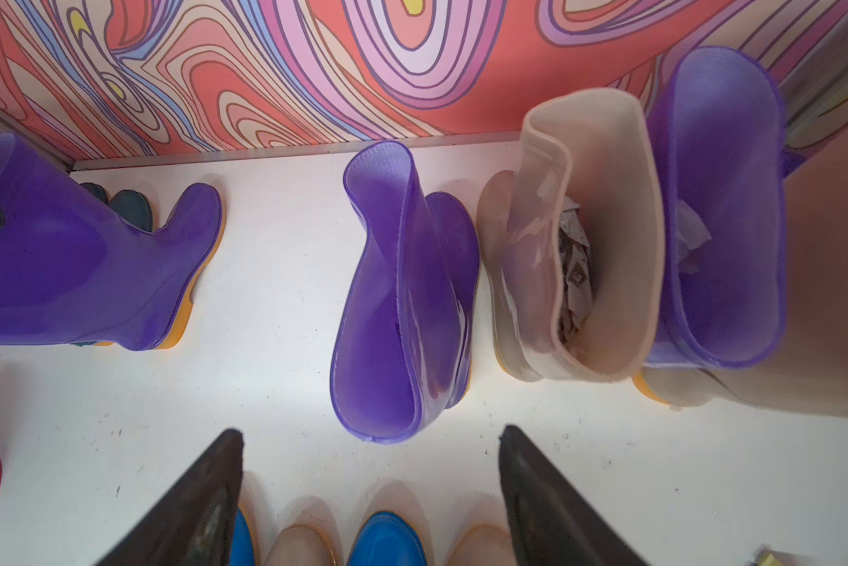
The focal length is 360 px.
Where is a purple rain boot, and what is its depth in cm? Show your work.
Pixel: (399, 372)
Edge pixels: (396, 441), (415, 168)
Span in pixels = sqrt((415 - 396)^2 + (441 - 168)^2) = 274 px
Real span: about 13.8 cm
Distance = focal length * real span / span in pixels = 360 * 13.8 / 274 = 18.1 cm
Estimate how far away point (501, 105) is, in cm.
53.0
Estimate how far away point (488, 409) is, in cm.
40.5
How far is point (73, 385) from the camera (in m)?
0.529
